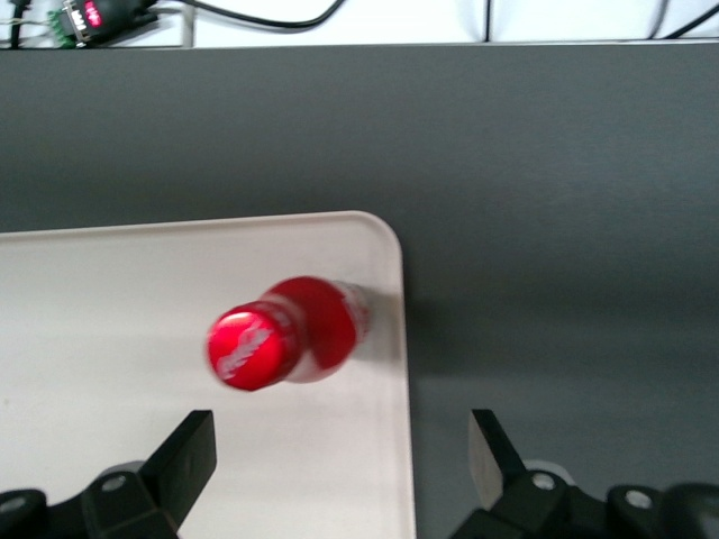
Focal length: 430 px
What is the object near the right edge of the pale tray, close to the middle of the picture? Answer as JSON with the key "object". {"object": "red cola bottle"}
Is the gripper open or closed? Open
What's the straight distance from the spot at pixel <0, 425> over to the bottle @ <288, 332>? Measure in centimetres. 32.7
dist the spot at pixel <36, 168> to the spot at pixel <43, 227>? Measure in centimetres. 4.7
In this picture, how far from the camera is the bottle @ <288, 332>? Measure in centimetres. 14.1
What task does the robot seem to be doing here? Probably picking up the bottle
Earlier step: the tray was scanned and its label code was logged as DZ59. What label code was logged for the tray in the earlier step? DZ59
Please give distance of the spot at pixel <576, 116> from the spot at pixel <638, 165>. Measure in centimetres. 5.7
